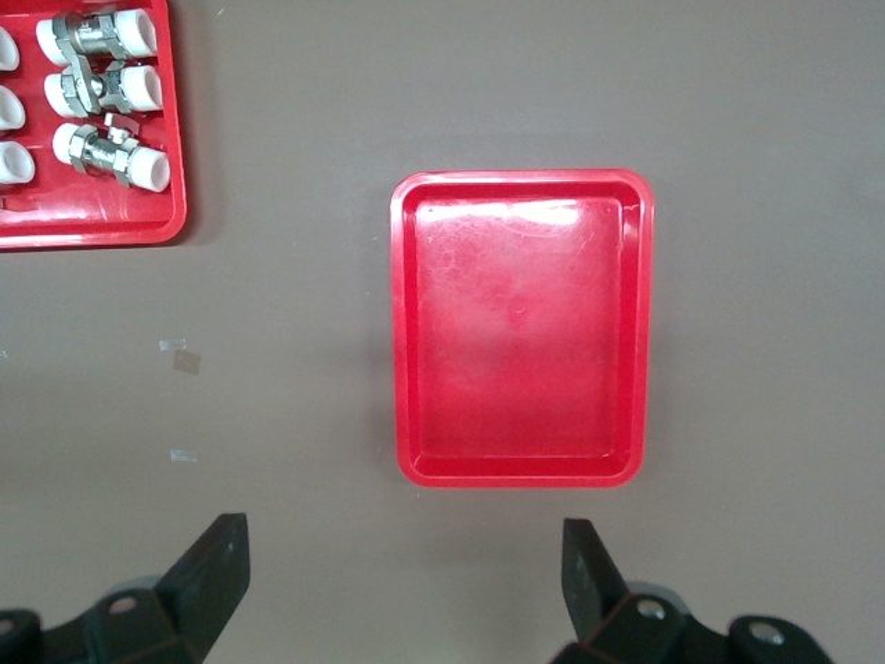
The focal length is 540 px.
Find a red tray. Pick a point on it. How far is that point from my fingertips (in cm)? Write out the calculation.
Where the fingertips would meet: at (410, 529), depth ≈ 16.4 cm
Red tray: at (523, 266), depth ≈ 56.8 cm
Forward = object depth − fingertip depth = 56.8 − 16.4 = 40.4 cm
Right of the fingertips ≈ 9.3 cm
Down from the fingertips ≈ -13.2 cm
Total distance = √(forward² + right² + down²) = √(40.4² + 9.3² + (-13.2)²) = 43.5 cm
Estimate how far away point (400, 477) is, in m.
0.611
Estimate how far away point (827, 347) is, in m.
0.568
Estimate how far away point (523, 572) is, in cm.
62.1
